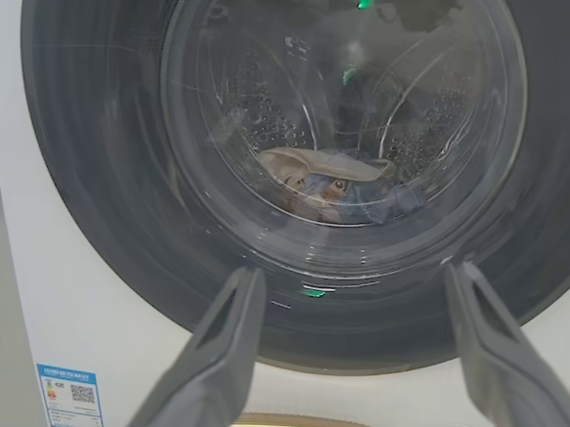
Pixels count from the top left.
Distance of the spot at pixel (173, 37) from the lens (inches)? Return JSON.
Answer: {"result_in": 13.3}
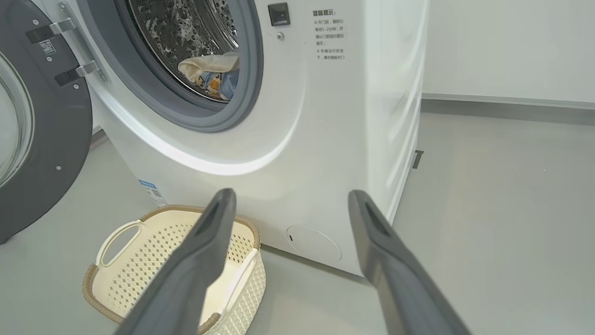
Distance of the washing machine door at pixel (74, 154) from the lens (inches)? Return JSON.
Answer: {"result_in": 18.4}
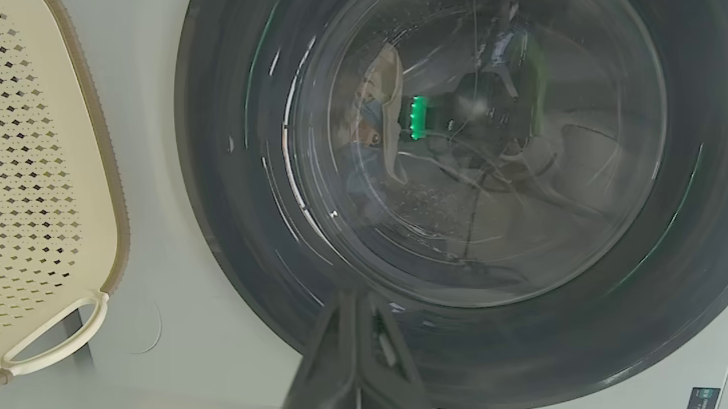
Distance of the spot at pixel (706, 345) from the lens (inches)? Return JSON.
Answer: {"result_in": 14.8}
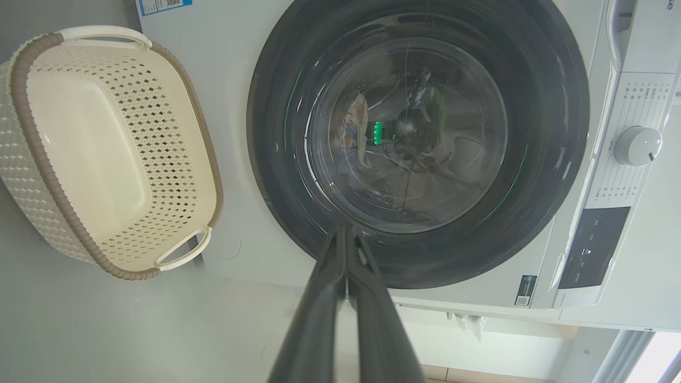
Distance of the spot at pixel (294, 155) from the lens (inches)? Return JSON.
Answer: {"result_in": 15.0}
